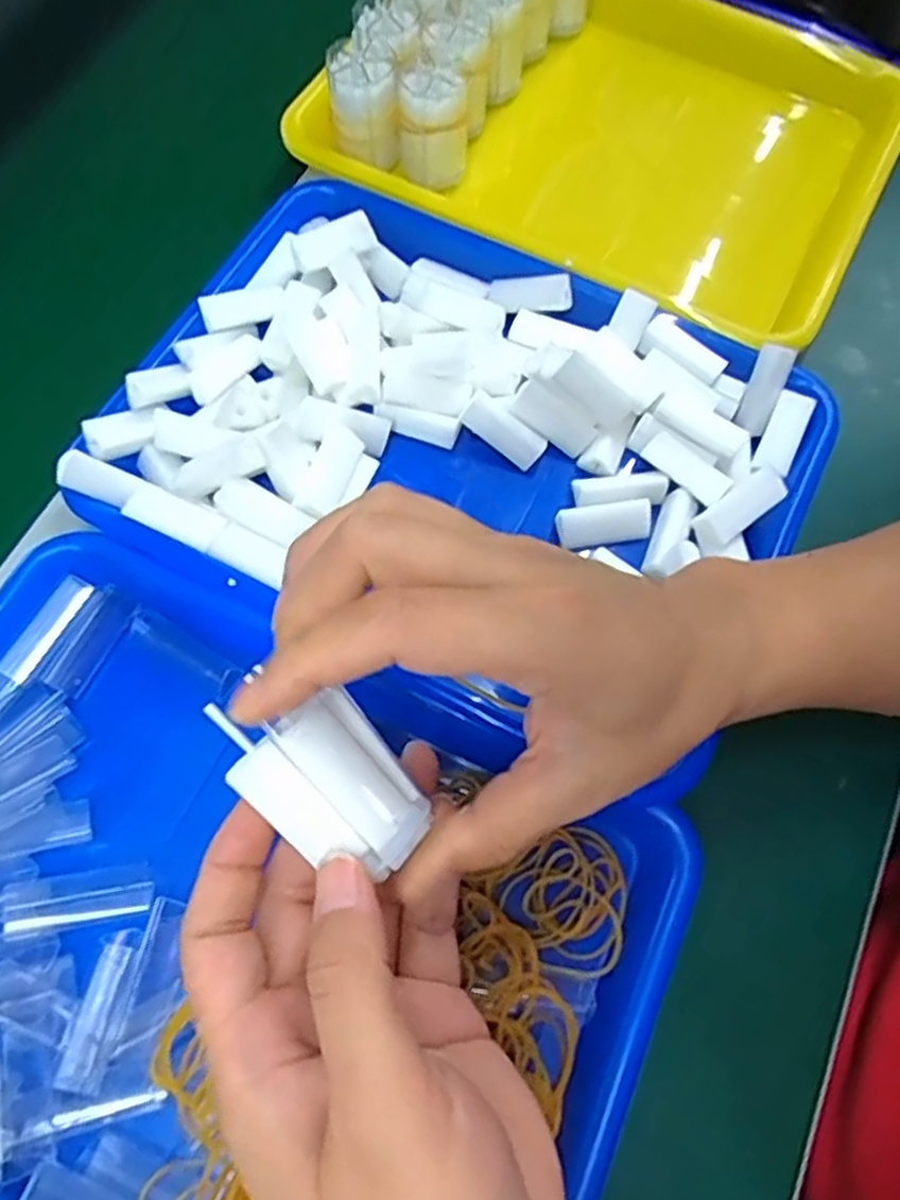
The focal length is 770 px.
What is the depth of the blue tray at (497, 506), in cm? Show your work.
Edges: (63, 491), (711, 763)
Actual span ≈ 35.9 cm
Apparent span = √((711 − 63)² + (763 − 491)²) = 703 px
Depth = focal length × actual span / apparent span = 770 × 35.9 / 703 = 39.3 cm
